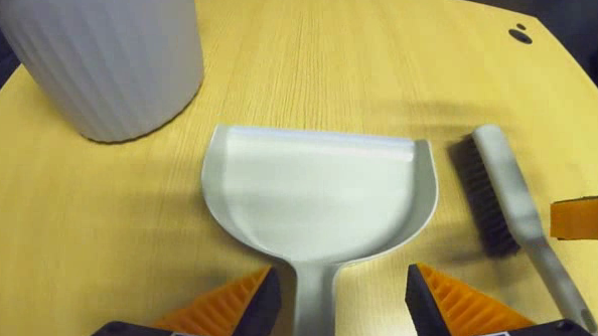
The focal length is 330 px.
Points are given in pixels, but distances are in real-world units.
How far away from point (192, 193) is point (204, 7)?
0.959 ft

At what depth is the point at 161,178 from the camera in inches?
9.07

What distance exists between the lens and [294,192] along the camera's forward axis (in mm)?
223

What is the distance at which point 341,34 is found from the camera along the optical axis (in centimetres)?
32.9

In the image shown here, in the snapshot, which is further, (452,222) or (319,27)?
(319,27)

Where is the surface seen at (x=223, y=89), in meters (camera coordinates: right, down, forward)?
(-0.069, -0.080, 0.278)

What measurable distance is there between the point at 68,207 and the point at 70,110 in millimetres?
89

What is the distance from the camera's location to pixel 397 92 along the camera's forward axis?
11.17 inches

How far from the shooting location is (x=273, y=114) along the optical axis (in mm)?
262

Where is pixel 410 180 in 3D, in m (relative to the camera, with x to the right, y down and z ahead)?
(0.082, 0.011, 0.228)

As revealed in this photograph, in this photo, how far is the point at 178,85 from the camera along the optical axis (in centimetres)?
23.4

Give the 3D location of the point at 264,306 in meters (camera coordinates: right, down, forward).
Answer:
(-0.016, 0.067, 0.125)

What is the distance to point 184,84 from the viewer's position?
24.1 centimetres

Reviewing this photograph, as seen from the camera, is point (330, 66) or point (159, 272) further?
point (330, 66)

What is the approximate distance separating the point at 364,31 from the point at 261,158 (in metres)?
0.22

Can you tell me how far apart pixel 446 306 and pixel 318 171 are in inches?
5.87

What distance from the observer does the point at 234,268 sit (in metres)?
0.20

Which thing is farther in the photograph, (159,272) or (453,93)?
(453,93)

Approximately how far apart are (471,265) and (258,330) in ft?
0.53

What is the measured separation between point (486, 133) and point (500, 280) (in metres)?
0.13

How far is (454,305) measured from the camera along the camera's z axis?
97 millimetres
